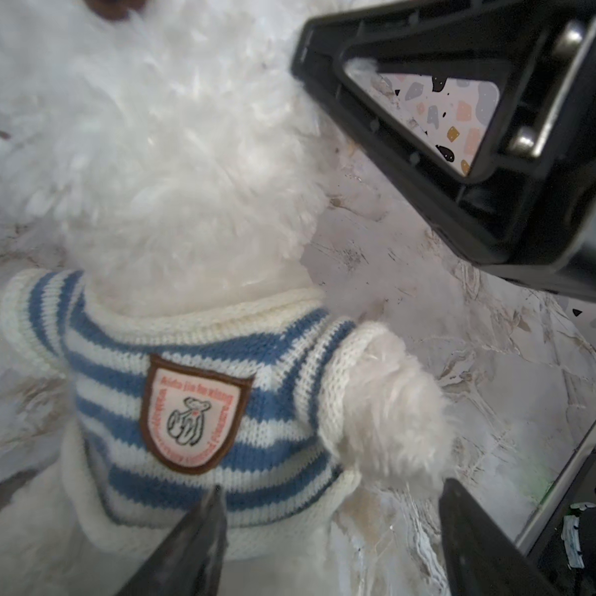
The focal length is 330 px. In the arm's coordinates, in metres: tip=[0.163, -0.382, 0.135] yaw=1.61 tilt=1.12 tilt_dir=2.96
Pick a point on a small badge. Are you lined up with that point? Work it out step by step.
Small badge: pixel (194, 402)
Where the gripper would land, going straight down: (234, 536)
Gap right in the picture ≈ -0.040 m
Gap up in the picture ≈ 0.030 m
Picture right, in the arm's axes = (cos(yaw), sin(yaw)) = (cos(1.61), sin(1.61)) = (-0.039, 0.999)
Picture up, in the arm's axes = (-sin(yaw), cos(yaw)) = (-0.999, -0.039)
Move = gap right · picture right + gap up · picture up = -0.040 · (-0.039, 0.999) + 0.030 · (-0.999, -0.039) = (-0.028, -0.041) m
Target = tip + move = (0.163, -0.382) + (-0.028, -0.041) = (0.135, -0.423) m
Length of the move = √((-0.028)² + (-0.041)²) = 0.050 m
Lined up (within 0.02 m)? 0.050 ≥ 0.02, so no
